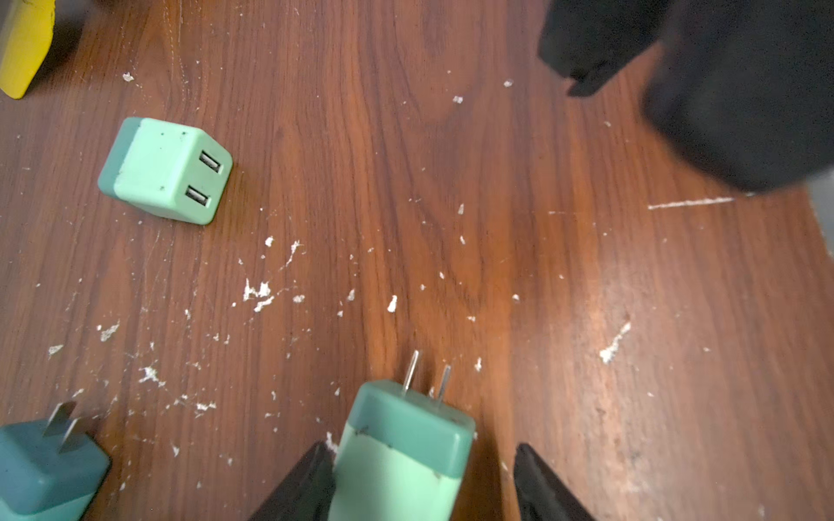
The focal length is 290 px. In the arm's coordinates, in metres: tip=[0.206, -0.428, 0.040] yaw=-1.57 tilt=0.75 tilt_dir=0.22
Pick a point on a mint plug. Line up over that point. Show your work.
Mint plug: pixel (402, 451)
Spot straight below the gripper: (417, 449)
Error right in the image: about -0.004 m
Error up in the image: about 0.000 m
Image right, in the arm's axes = (cos(yaw), sin(yaw)) = (cos(-1.57), sin(-1.57)) = (0.001, -1.000)
Image up, in the arm's axes = (-sin(yaw), cos(yaw)) = (1.000, 0.001)
Move = error right * image right + error up * image up = -0.004 * (0.001, -1.000) + 0.000 * (1.000, 0.001) = (0.000, 0.004) m
Target = tip + move = (0.206, -0.428) + (0.000, 0.004) = (0.206, -0.424) m
Length of the move = sqrt(0.000^2 + 0.004^2) = 0.004 m
Lined up to begin with (within 0.02 m)? 0.004 < 0.02, so yes
